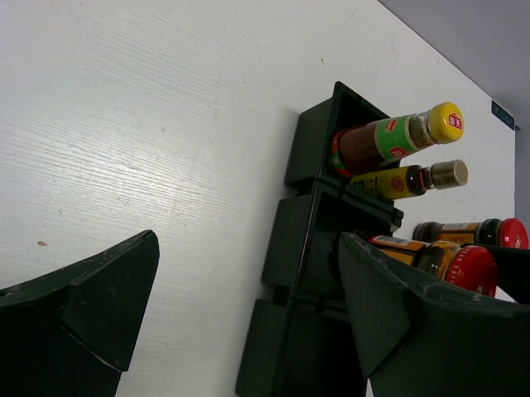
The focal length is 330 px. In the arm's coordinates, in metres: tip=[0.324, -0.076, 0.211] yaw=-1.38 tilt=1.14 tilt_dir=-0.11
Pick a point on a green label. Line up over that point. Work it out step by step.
Green label: pixel (394, 144)
Going straight down, the gripper lands at: (144, 247)
Gap right in the image ≈ 0.178 m
Gap up in the image ≈ 0.092 m
Image right, in the arm's axes = (cos(yaw), sin(yaw)) = (cos(-1.38), sin(-1.38)) = (0.190, -0.982)
Image up, in the arm's axes = (-sin(yaw), cos(yaw)) = (0.982, 0.190)
Move = gap right × image right + gap up × image up = 0.178 × (0.190, -0.982) + 0.092 × (0.982, 0.190) = (0.124, -0.157) m
Goal = tip + move = (0.324, -0.076) + (0.124, -0.157) = (0.448, -0.233) m
Length of the move = √(0.124² + (-0.157)²) = 0.200 m
Lined up before moving (within 0.02 m)? 0.200 ≥ 0.02, so no
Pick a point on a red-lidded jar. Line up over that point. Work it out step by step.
Red-lidded jar: pixel (507, 233)
Going straight down, the gripper lands at: (144, 247)
Gap right in the image ≈ 0.417 m
Gap up in the image ≈ 0.020 m
Image right, in the arm's axes = (cos(yaw), sin(yaw)) = (cos(-1.38), sin(-1.38)) = (0.190, -0.982)
Image up, in the arm's axes = (-sin(yaw), cos(yaw)) = (0.982, 0.190)
Move = gap right × image right + gap up × image up = 0.417 × (0.190, -0.982) + 0.020 × (0.982, 0.190) = (0.099, -0.406) m
Goal = tip + move = (0.324, -0.076) + (0.099, -0.406) = (0.423, -0.482) m
Length of the move = √(0.099² + (-0.406)²) = 0.418 m
Lined up before moving (within 0.02 m)? 0.418 ≥ 0.02, so no
